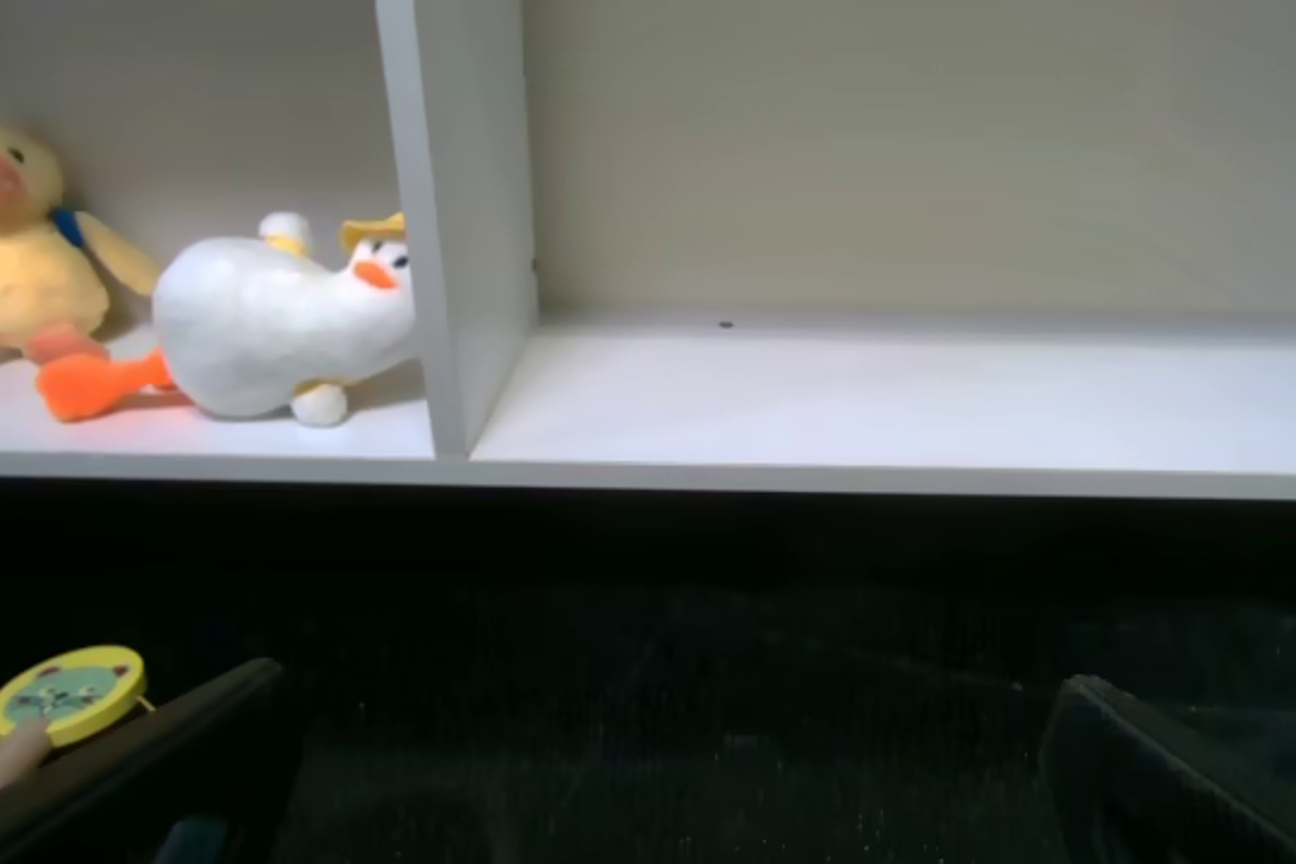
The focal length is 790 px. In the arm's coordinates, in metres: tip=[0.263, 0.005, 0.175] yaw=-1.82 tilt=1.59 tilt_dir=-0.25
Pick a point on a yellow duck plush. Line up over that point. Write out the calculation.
Yellow duck plush: pixel (30, 301)
Spot straight below the gripper: below the picture
Offset right in the picture: about -0.319 m
Offset up in the picture: about 0.285 m
Picture right, in the arm's axes = (cos(yaw), sin(yaw)) = (cos(-1.82), sin(-1.82)) = (-0.247, -0.969)
Picture up, in the arm's axes = (-sin(yaw), cos(yaw)) = (0.969, -0.247)
Move = offset right * picture right + offset up * picture up = -0.319 * (-0.247, -0.969) + 0.285 * (0.969, -0.247) = (0.355, 0.239) m
New position = tip + move = (0.263, 0.005) + (0.355, 0.239) = (0.618, 0.244) m
Length of the move = sqrt(0.355^2 + 0.239^2) = 0.428 m
Lined up already (within 0.02 m)? 0.428 >= 0.02, so no
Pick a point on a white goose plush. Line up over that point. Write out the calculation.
White goose plush: pixel (284, 327)
Spot straight below the gripper: below the picture
Offset right in the picture: about -0.164 m
Offset up in the picture: about 0.226 m
Picture right, in the arm's axes = (cos(yaw), sin(yaw)) = (cos(-1.82), sin(-1.82)) = (-0.247, -0.969)
Picture up, in the arm's axes = (-sin(yaw), cos(yaw)) = (0.969, -0.247)
Move = offset right * picture right + offset up * picture up = -0.164 * (-0.247, -0.969) + 0.226 * (0.969, -0.247) = (0.260, 0.103) m
New position = tip + move = (0.263, 0.005) + (0.260, 0.103) = (0.523, 0.108) m
Length of the move = sqrt(0.260^2 + 0.103^2) = 0.280 m
Lined up already (within 0.02 m)? 0.280 >= 0.02, so no
